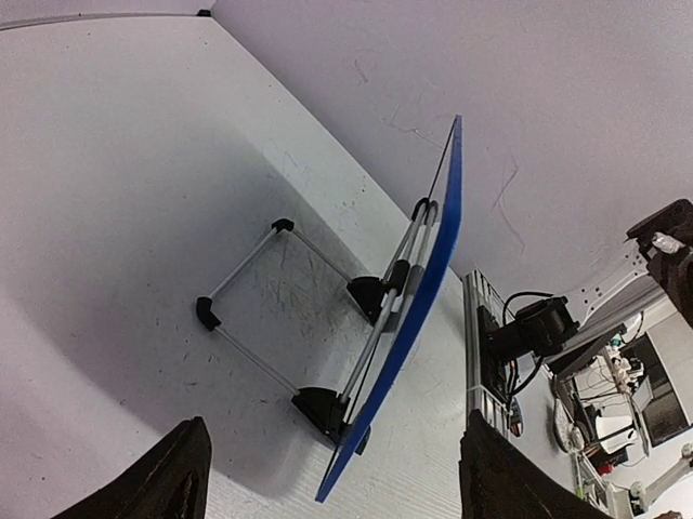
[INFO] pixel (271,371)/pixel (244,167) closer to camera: Pixel (271,371).
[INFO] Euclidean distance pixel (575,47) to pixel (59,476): 80 centimetres.
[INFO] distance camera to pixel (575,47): 47 centimetres.
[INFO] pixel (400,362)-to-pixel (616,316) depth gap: 54 centimetres.
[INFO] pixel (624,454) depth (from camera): 227 centimetres.
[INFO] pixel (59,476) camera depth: 13 centimetres.
